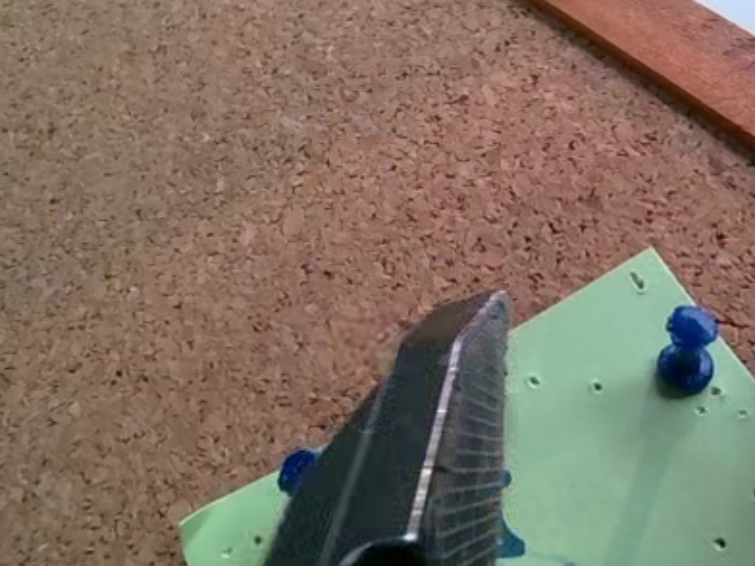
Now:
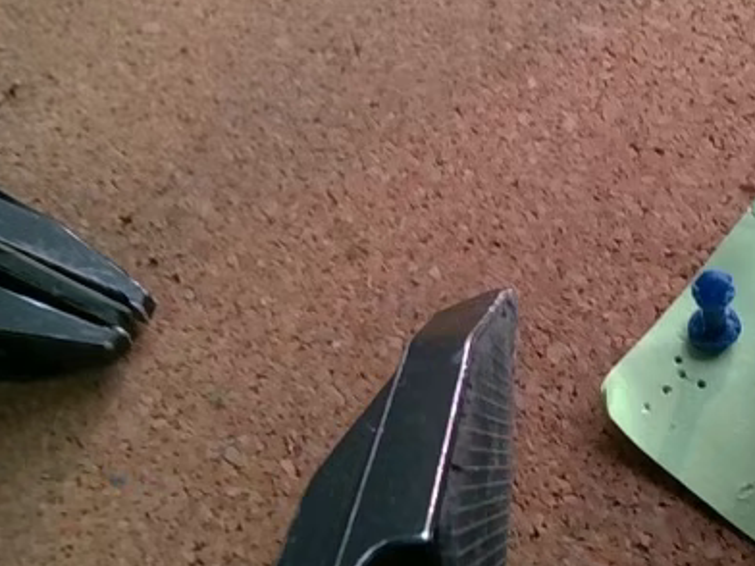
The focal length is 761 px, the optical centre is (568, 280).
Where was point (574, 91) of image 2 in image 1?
[260, 197]
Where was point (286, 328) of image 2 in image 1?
out of view
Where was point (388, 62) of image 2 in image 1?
[80, 149]
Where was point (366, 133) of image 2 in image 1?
[39, 236]
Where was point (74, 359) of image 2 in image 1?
out of view
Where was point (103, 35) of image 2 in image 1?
out of view
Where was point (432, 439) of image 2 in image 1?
on the gripper
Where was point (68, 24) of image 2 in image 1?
out of view
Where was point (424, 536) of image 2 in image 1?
on the gripper
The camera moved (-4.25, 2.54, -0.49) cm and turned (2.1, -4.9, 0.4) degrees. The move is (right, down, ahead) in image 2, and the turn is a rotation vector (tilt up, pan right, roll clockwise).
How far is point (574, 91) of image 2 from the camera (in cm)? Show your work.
Same point in image 1: (260, 197)
Lens distortion: small
With the camera's turn undone = (260, 197) rotated by (-2.1, 4.9, -0.4) degrees = (334, 229)
Parallax in x = 334 - 574 = -240 px
Pixels from centre = 334 - 568 = -234 px
Depth = (focal length * move right - pixels from centre * move ahead) / parallax = (761 * (-4.25) - (-234) * (-0.49)) / (-240) = (-3234.25 - 114.66) / (-240) = -3348.91 / (-240) = 14.0 cm
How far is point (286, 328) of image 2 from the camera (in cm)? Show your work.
Same point in image 1: out of view, so can't triangulate
Depth: about 12.2 cm
